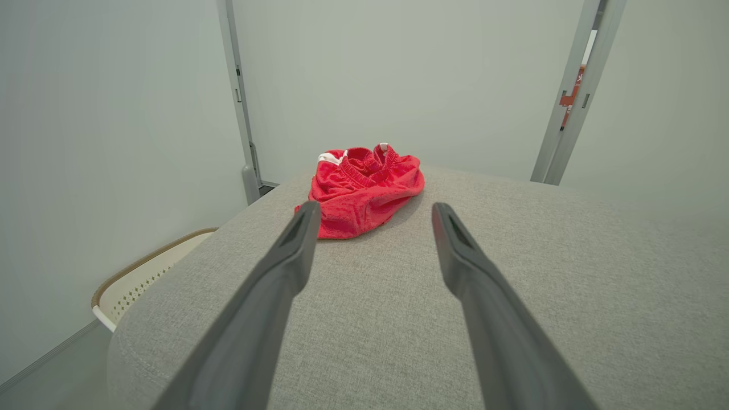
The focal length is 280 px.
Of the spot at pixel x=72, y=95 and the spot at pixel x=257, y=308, the spot at pixel x=72, y=95 is lower.
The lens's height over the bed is 241 millimetres.
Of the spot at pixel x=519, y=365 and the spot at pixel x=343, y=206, the spot at pixel x=519, y=365 is higher.
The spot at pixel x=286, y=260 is 182 millimetres above the bed.
